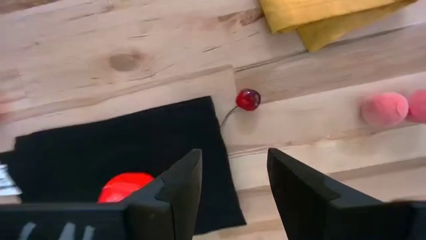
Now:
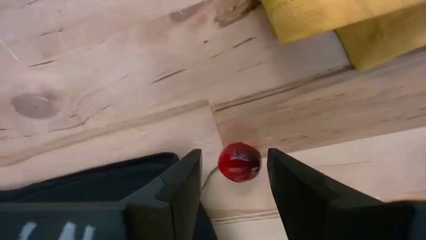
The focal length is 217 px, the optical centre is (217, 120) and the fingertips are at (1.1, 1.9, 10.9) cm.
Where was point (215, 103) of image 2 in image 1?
[236, 67]
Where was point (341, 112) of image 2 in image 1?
[302, 76]
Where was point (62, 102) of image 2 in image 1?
[143, 61]
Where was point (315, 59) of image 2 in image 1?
[288, 45]
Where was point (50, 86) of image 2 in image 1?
[139, 50]
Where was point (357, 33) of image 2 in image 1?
[308, 32]
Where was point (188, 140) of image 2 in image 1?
[217, 89]
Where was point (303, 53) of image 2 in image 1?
[283, 42]
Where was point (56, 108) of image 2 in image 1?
[137, 64]
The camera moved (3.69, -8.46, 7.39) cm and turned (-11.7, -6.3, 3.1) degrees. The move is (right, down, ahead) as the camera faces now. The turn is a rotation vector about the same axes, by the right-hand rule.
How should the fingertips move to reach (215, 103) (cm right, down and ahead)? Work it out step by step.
In image 1: (236, 67)
Lens distortion: small
Without the rotation = (236, 67) rotated by (11.7, 6.3, -3.1) degrees = (258, 14)
Parallax in y = 14 - 103 = -89 px
Pixels from centre = 14 - 120 = -106 px
Depth = (focal length * move down - pixels from centre * move ahead) / parallax = (217 * (-8.46) - (-106) * 7.39) / (-89) = (-1835.82 - (-783.34)) / (-89) = -1052.48 / (-89) = 11.8 cm
Right of the camera = (x - centre x) * depth / focal length = (215 - 217) * 11.8 / 217 = -0.1 cm
Down from the camera = (y - centre y) * depth / focal length = (103 - 120) * 11.8 / 217 = -0.9 cm
Offset = (right, down, depth) - fingertips = (-0.1, -0.9, 11.8) - (1.1, 1.9, 10.9) = (-1.2, -2.8, 0.9) cm
Would the fingertips close on that exact spot? no
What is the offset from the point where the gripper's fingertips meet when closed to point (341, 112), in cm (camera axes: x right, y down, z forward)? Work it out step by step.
In image 1: (302, 76)
Lens distortion: small
Without the rotation = (302, 76) rotated by (11.7, 6.3, -3.1) degrees = (334, 17)
Parallax in y = 17 - 112 = -95 px
Pixels from centre = 17 - 120 = -103 px
Depth = (focal length * move down - pixels from centre * move ahead) / parallax = (217 * (-8.46) - (-103) * 7.39) / (-95) = (-1835.82 - (-761.17)) / (-95) = -1074.65 / (-95) = 11.3 cm
Right of the camera = (x - centre x) * depth / focal length = (341 - 217) * 11.3 / 217 = 6.5 cm
Down from the camera = (y - centre y) * depth / focal length = (112 - 120) * 11.3 / 217 = -0.4 cm
Offset = (right, down, depth) - fingertips = (6.5, -0.4, 11.3) - (1.1, 1.9, 10.9) = (5.4, -2.3, 0.4) cm
Would the fingertips close on that exact spot? no
